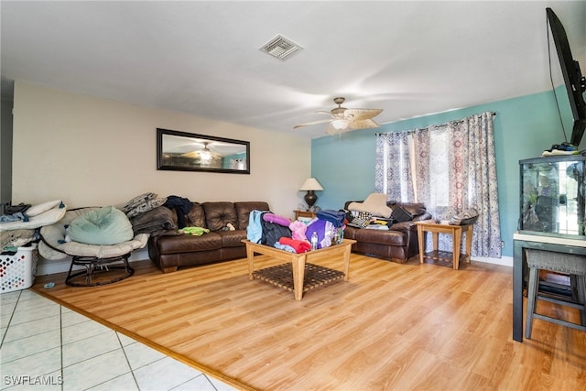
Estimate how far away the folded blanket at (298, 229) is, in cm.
269.5
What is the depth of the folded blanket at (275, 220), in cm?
274.2
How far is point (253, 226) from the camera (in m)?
2.797
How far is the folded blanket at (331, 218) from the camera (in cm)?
276.9
